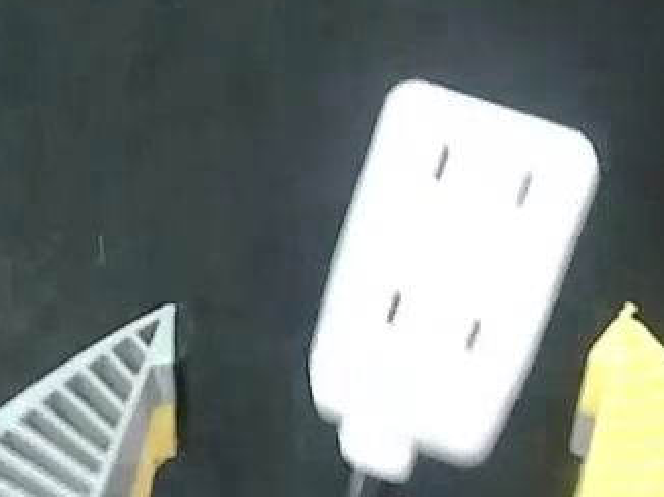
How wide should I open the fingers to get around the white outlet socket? 3.0 cm.
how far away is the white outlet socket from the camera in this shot 12.8 cm.
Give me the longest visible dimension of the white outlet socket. 5.8 cm.
